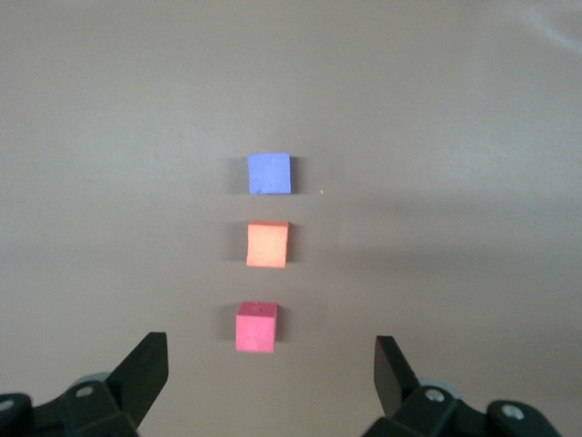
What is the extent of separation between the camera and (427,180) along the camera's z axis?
0.578m

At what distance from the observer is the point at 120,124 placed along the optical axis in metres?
0.571

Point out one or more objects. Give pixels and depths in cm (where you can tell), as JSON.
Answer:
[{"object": "purple-blue cube", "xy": [270, 174], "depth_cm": 52.1}, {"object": "pinkish-red cube", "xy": [255, 329], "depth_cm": 55.2}, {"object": "orange block", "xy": [268, 244]}]

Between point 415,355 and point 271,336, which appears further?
point 415,355

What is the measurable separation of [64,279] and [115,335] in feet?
0.430

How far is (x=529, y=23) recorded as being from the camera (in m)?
0.547

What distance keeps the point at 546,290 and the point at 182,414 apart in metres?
0.678

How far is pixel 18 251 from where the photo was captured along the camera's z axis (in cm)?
59.9

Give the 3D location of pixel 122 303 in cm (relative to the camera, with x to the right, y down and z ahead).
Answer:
(-29.9, 14.1, 61.0)

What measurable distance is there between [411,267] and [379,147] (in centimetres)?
20.7

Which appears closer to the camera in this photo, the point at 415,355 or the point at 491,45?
the point at 491,45

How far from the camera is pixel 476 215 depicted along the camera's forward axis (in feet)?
1.916

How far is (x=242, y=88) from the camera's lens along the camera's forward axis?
0.562m

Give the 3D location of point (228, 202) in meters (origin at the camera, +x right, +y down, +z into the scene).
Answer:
(-0.108, -0.033, 0.585)

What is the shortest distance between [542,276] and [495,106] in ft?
0.974

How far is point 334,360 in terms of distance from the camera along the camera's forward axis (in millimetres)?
620

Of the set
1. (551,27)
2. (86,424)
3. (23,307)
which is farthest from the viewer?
(23,307)

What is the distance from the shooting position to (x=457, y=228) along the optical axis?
58.7cm
